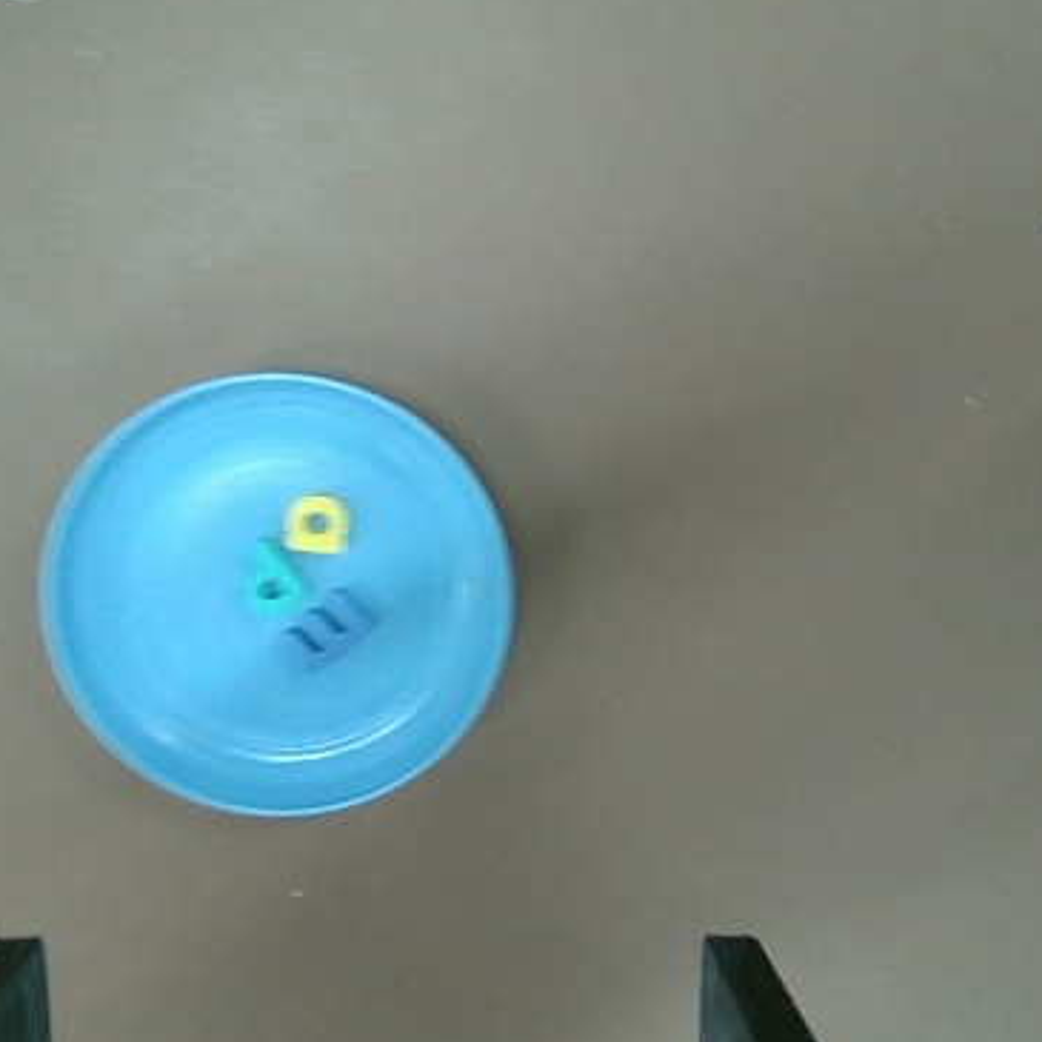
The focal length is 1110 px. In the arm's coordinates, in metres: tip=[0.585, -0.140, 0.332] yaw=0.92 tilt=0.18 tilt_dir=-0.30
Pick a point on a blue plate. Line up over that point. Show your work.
Blue plate: at (278, 680)
Where the gripper would land: (376, 497)
Offset right in the image ≈ -0.047 m
Offset up in the image ≈ -0.082 m
Image right, in the arm's axes = (cos(yaw), sin(yaw)) = (cos(0.92), sin(0.92)) = (0.606, 0.796)
Image up, in the arm's axes = (-sin(yaw), cos(yaw)) = (-0.796, 0.606)
Move = offset right × image right + offset up × image up = -0.047 × (0.606, 0.796) + (-0.082) × (-0.796, 0.606) = (0.037, -0.087) m
New position = tip + move = (0.585, -0.140) + (0.037, -0.087) = (0.622, -0.227) m
Distance to move = √(0.037² + (-0.087)²) = 0.095 m
Lined up to begin with (within 0.02 m)? 0.095 ≥ 0.02, so no
